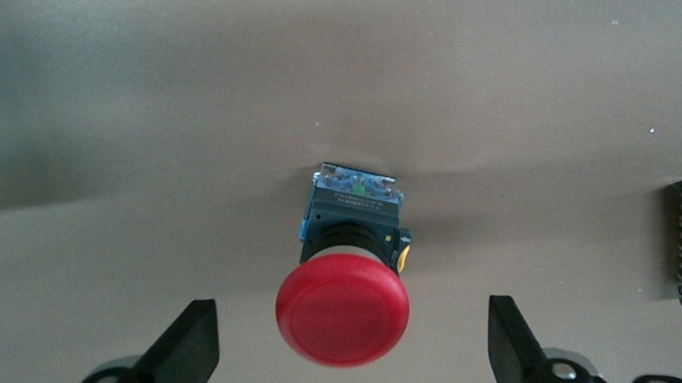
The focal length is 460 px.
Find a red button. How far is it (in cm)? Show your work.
Position in the image: (342, 307)
Endpoints: (276, 309), (408, 309)
Apparent span = 408 - 276 = 132 px
Real span: about 3.8 cm
Depth = focal length * real span / apparent span = 460 * 3.8 / 132 = 13.2 cm
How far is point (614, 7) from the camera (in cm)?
17.9
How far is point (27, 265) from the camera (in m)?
0.206
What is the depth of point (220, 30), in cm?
17.7
